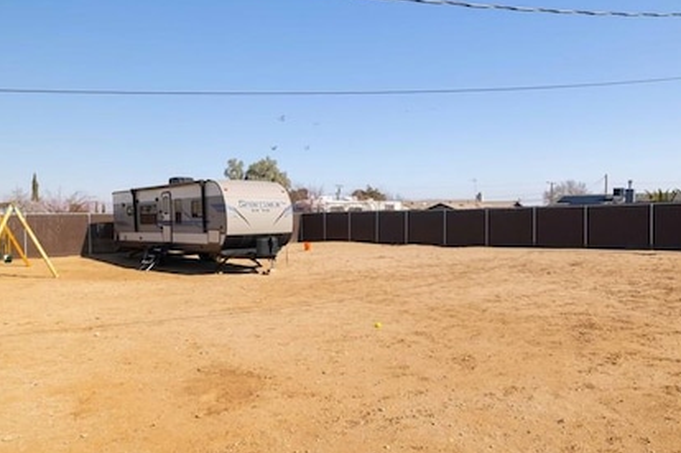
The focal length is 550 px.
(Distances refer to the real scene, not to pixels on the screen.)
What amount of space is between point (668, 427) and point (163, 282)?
44.4ft

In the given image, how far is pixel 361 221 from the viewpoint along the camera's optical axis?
31.3 meters

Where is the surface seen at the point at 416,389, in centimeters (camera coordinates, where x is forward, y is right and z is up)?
(530, 76, -160)

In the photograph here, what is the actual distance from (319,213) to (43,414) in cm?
2817

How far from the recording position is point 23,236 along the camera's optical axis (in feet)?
74.5

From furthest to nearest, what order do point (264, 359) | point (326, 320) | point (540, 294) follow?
point (540, 294)
point (326, 320)
point (264, 359)

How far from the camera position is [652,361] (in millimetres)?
5762

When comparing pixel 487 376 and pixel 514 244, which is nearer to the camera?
pixel 487 376

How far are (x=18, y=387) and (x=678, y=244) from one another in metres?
21.4

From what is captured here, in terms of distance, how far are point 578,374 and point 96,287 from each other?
12.4 m

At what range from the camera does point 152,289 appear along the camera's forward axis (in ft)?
45.9

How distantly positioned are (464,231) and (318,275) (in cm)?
1309

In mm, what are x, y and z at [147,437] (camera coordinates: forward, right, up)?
(4498, -1479, -1645)

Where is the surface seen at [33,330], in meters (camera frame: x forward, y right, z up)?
(8.96, -4.57, -1.57)

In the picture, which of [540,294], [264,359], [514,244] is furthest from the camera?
[514,244]

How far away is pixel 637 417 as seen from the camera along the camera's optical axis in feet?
13.9

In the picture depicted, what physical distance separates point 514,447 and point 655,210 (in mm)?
20240

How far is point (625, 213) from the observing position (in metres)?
21.4

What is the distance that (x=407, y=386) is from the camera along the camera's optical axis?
5.42 metres

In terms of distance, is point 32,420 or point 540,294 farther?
point 540,294

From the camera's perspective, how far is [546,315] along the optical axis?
28.6 ft

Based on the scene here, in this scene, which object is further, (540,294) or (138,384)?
(540,294)

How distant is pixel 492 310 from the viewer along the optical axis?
9.38 meters
